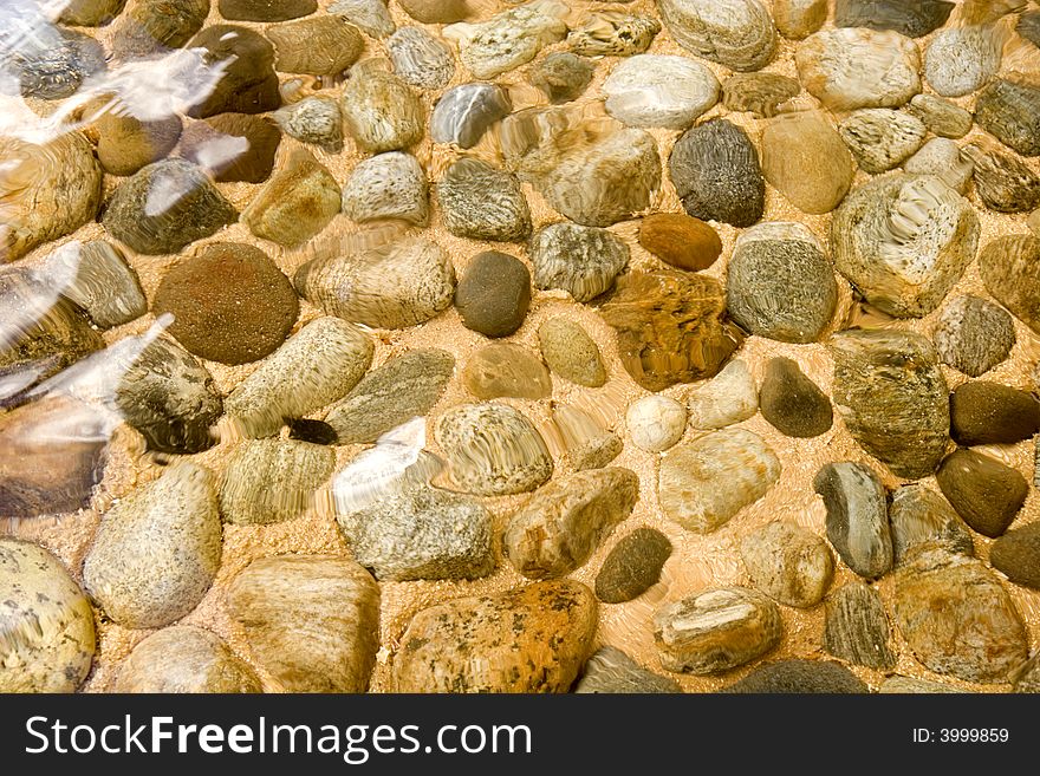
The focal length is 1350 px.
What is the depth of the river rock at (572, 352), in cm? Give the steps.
Edges: (545, 320), (599, 387)
Physical size: about 3.9 cm
Apparent size = sqrt((599 - 545)^2 + (387 - 320)^2) = 86 px
Depth = focal length * physical size / apparent size = 1350 * 3.9 / 86 = 61.2 cm
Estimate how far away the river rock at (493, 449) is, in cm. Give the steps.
Edges: (439, 449), (548, 449)
Physical size: about 4.7 cm
Apparent size = 548 - 439 = 109 px
Depth = focal length * physical size / apparent size = 1350 * 4.7 / 109 = 58.2 cm
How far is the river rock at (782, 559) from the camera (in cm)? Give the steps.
Edges: (742, 562), (836, 562)
Physical size: about 4.0 cm
Apparent size = 836 - 742 = 94 px
Depth = focal length * physical size / apparent size = 1350 * 4.0 / 94 = 57.4 cm
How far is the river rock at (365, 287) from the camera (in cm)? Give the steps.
Edges: (301, 296), (450, 258)
Physical size: about 7.0 cm
Apparent size = sqrt((450 - 301)^2 + (296 - 258)^2) = 154 px
Depth = focal length * physical size / apparent size = 1350 * 7.0 / 154 = 61.4 cm
